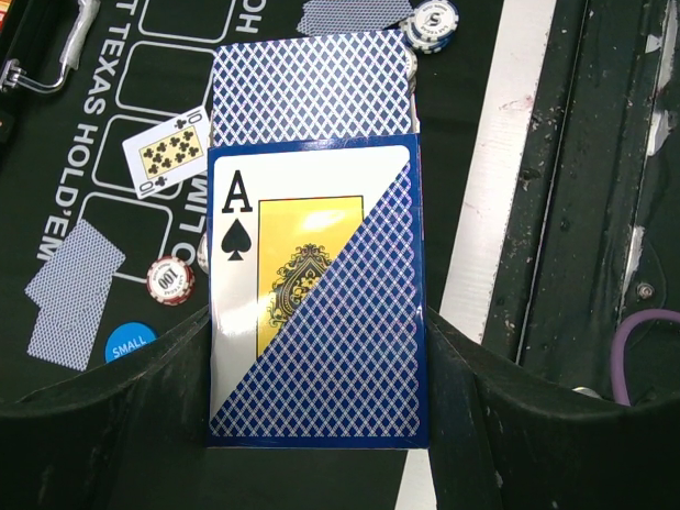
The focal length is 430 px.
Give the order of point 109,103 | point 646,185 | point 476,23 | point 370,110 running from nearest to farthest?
point 370,110 → point 646,185 → point 476,23 → point 109,103

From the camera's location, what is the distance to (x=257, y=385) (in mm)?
113

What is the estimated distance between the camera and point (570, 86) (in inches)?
14.16

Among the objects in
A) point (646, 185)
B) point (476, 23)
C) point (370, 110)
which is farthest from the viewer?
point (476, 23)

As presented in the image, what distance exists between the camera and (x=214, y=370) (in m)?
0.092

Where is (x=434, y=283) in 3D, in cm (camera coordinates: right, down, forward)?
(7.7, 2.3, 34.8)

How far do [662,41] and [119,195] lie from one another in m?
0.489

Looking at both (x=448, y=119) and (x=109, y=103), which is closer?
(x=448, y=119)

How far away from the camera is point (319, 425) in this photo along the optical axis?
12.0cm

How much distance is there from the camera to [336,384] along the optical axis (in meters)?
0.120

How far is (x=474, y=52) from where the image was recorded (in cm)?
37.4

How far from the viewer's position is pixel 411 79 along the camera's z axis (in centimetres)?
13.5

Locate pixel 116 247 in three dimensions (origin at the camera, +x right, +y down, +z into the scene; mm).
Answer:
(-205, -6, 393)

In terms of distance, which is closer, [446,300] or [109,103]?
[446,300]

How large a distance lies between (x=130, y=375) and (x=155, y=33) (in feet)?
1.448

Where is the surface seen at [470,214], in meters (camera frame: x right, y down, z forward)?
(0.107, -0.033, 0.353)

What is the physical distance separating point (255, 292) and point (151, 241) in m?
0.304

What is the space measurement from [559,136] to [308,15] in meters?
0.250

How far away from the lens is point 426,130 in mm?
369

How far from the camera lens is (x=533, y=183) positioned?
352mm

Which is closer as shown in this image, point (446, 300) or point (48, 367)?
point (446, 300)

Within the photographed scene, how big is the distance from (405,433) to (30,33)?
0.534 metres

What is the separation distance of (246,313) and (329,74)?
0.260ft
